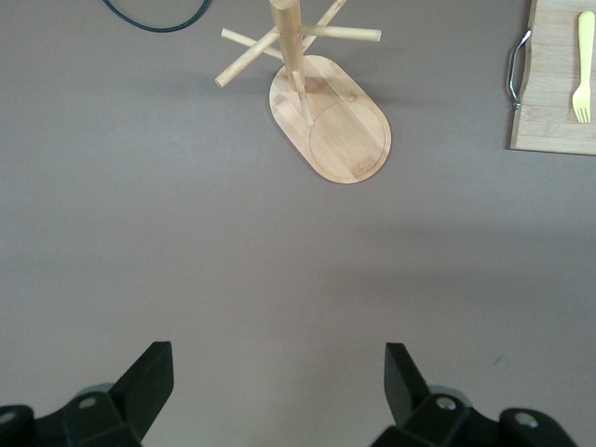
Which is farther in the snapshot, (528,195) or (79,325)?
(79,325)

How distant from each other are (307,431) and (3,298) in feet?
1.941

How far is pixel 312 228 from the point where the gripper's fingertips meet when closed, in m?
0.444

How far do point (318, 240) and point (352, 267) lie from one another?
7.3 cm

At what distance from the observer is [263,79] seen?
57.4cm

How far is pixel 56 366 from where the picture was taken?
64.7cm

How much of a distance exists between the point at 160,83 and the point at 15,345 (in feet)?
1.747

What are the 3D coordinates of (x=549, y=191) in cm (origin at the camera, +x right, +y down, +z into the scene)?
(40.6, -6.0, 58.4)

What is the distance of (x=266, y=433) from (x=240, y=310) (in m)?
0.238

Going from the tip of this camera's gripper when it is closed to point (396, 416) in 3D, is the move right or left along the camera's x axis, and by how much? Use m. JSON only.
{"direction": "right", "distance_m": 0.045}

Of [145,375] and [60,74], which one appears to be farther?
[60,74]

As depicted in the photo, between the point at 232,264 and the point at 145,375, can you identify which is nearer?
the point at 145,375

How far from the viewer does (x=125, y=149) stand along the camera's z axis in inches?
23.38

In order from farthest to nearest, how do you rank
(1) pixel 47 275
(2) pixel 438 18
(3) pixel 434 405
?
(1) pixel 47 275 > (2) pixel 438 18 > (3) pixel 434 405

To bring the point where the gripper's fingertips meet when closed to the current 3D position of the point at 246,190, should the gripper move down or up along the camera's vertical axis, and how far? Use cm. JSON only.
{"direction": "up", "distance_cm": 12.4}

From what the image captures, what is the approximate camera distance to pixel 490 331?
2.024ft

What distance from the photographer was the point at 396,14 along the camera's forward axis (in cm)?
55.5

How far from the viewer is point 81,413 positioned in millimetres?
100

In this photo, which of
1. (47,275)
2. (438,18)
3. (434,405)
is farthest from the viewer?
(47,275)

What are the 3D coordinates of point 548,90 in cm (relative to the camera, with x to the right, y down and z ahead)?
(37.9, -21.0, 54.7)

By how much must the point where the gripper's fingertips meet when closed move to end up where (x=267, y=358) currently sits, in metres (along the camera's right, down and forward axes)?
(-0.048, 0.167, 0.470)

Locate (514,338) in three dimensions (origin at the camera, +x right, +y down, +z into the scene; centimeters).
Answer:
(36.8, 19.1, 61.8)

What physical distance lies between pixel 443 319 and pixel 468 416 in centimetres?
56.3

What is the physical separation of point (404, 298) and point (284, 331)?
21.4cm

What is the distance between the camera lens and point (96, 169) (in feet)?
1.966

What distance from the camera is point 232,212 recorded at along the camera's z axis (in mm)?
603

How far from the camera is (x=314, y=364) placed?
2.080 ft
